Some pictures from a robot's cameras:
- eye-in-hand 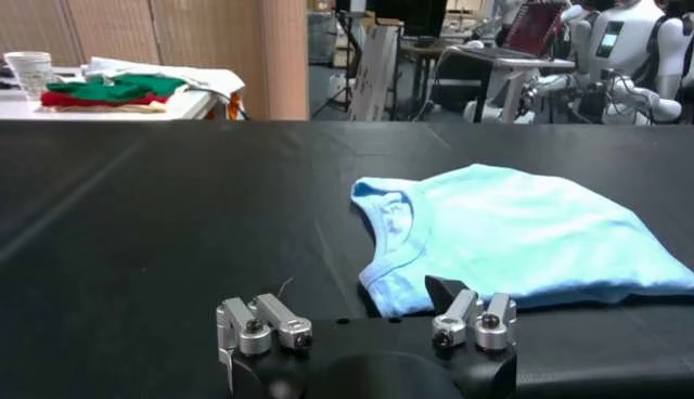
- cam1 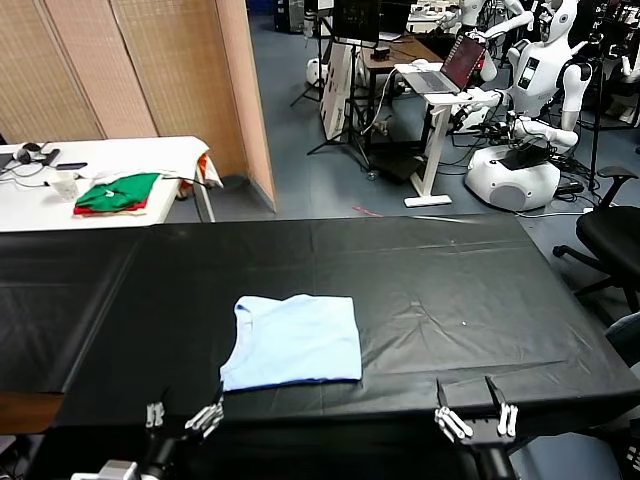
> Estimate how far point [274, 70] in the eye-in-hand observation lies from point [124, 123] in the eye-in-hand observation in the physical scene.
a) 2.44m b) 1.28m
b) 1.28m
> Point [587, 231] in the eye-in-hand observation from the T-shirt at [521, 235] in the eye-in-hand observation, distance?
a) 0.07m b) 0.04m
a) 0.07m
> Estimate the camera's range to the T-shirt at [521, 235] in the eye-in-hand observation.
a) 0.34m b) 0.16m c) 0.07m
a) 0.34m
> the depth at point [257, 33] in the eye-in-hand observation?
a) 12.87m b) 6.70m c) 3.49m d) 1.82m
d) 1.82m
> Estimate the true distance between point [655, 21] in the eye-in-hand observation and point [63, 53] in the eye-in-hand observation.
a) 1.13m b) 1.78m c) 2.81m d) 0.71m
c) 2.81m
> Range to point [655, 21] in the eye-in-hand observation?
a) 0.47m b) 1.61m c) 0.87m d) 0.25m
b) 1.61m
